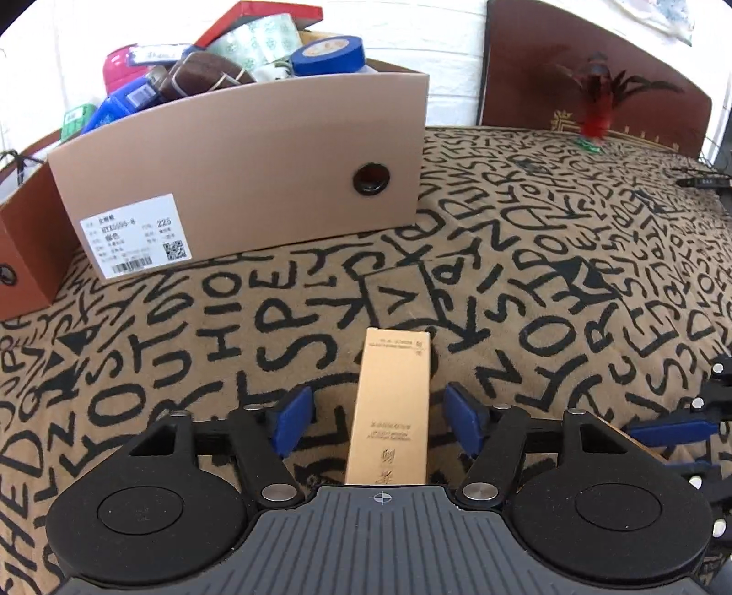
Do you see a carton anywhere? Yes or no? yes
Measure the straight-line distance from the lettered cloth near (571, 284) to the spot at pixel (173, 312). (Unit: cm) Number only. 27.1
Is a blue tape roll visible? Yes or no? yes
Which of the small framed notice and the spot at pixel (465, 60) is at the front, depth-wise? not in this picture
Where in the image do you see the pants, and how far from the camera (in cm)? not in this picture
